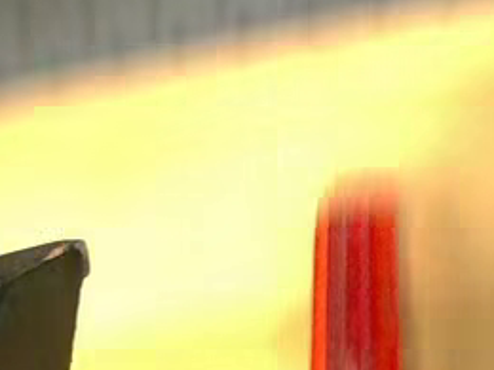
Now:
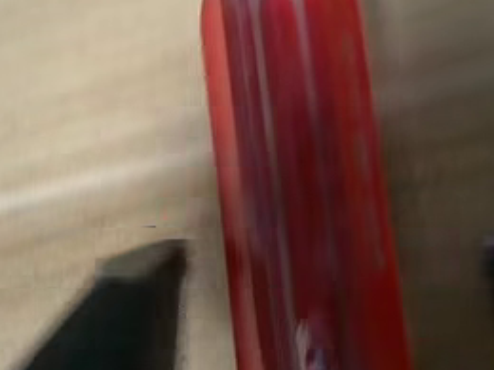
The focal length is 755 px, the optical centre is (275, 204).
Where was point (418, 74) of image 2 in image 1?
[436, 240]
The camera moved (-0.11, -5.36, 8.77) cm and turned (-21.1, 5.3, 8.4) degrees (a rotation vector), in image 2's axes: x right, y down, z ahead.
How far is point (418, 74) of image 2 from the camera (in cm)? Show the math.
Match in image 1: (436, 240)
Lens distortion: small
With the camera's turn undone = (436, 240) rotated by (21.1, -5.3, -8.4) degrees = (353, -65)
Parallax in y = -65 - 74 = -139 px
Pixels from centre = -65 - 204 = -269 px
Depth = (focal length · move down - pixels from centre · move ahead) / parallax = (755 · (-5.36) - (-269) · 8.77) / (-139) = (-4046.8 - (-2359.13)) / (-139) = -1687.67 / (-139) = 12.1 cm
